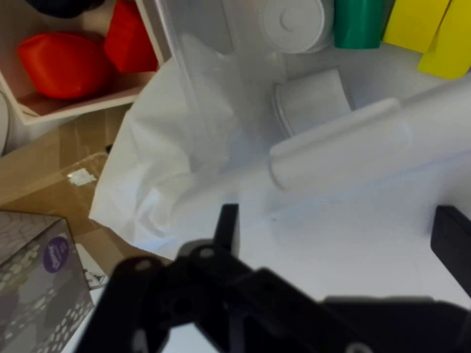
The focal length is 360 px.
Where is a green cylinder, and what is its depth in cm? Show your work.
Pixel: (354, 38)
Edge pixels: (334, 24), (382, 24)
Span in pixels = 382 − 334 = 48 px
Actual span ≈ 3.0 cm
Distance = focal length × actual span ÷ span in pixels = 360 × 3.0 ÷ 48 = 22.5 cm
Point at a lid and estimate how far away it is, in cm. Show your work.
Pixel: (293, 18)
Edge pixels: (260, 26), (324, 26)
Span in pixels = 324 − 260 = 64 px
Actual span ≈ 3.6 cm
Distance = focal length × actual span ÷ span in pixels = 360 × 3.6 ÷ 64 = 20.2 cm
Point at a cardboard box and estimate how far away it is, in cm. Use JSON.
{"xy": [20, 299], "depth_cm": 27.4}
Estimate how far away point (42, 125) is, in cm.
33.7
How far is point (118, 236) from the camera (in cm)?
31.7
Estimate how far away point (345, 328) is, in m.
0.075
